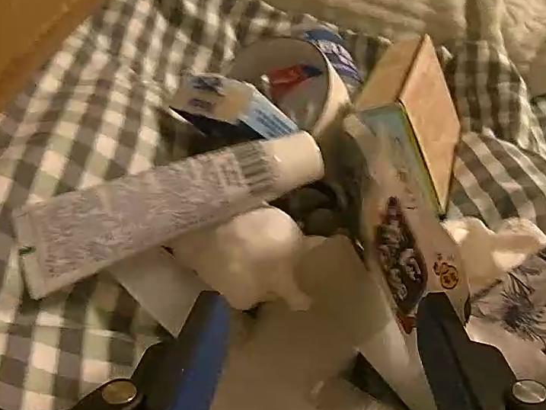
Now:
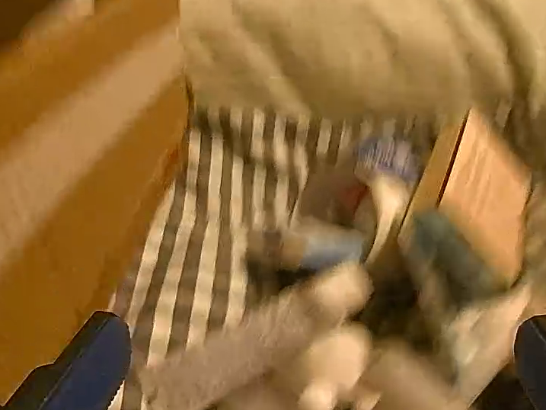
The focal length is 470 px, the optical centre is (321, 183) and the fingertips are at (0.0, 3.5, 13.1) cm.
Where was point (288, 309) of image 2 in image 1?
[227, 164]
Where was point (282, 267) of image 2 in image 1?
[210, 123]
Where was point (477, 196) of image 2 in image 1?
[425, 112]
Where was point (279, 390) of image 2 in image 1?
[180, 269]
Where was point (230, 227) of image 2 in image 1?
[144, 77]
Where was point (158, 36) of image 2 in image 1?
out of view
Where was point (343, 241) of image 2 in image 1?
[280, 115]
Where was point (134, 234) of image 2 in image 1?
[42, 49]
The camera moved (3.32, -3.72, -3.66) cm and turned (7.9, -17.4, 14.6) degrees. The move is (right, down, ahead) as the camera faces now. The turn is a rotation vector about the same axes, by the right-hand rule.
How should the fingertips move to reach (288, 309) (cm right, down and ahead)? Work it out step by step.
Match in image 1: (227, 164)
Lens distortion: small
Corrected for the turn = (227, 164) rotated by (-7.9, 17.4, -14.6) degrees = (376, 235)
Parallax in x = 376 - 288 = 88 px
Pixels from centre = 376 - 321 = 55 px
Depth = (focal length * move right - pixels from centre * move ahead) / parallax = (470 * 3.32 - 55 * (-3.66)) / 88 = (1560.4 - (-201.3)) / 88 = 1761.7 / 88 = 20.0 cm
Right of the camera = (x - centre x) * depth / focal length = (288 - 321) * 20.0 / 470 = -1.4 cm
Down from the camera = (y - centre y) * depth / focal length = (309 - 183) * 20.0 / 470 = 5.4 cm
Offset = (right, down, depth) - fingertips = (-1.4, 5.4, 20.0) - (0.0, 3.5, 13.1) = (-1.4, 1.9, 6.9) cm
Between the fingers? no
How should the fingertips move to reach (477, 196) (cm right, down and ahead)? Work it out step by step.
Match in image 1: (425, 112)
Lens distortion: small
Corrected for the turn = (425, 112) rotated by (-7.9, 17.4, -14.6) degrees = (570, 127)
Parallax in x = 570 - 477 = 93 px
Pixels from centre = 570 - 321 = 249 px
Depth = (focal length * move right - pixels from centre * move ahead) / parallax = (470 * 3.32 - 249 * (-3.66)) / 93 = (1560.4 - (-911.34)) / 93 = 2471.74 / 93 = 26.6 cm
Right of the camera ≈ 9.2 cm
Down from the camera ≈ 0.8 cm
Offset = (right, down, depth) - fingertips = (9.2, 0.8, 26.6) - (0.0, 3.5, 13.1) = (9.2, -2.7, 13.5) cm
Between the fingers? no
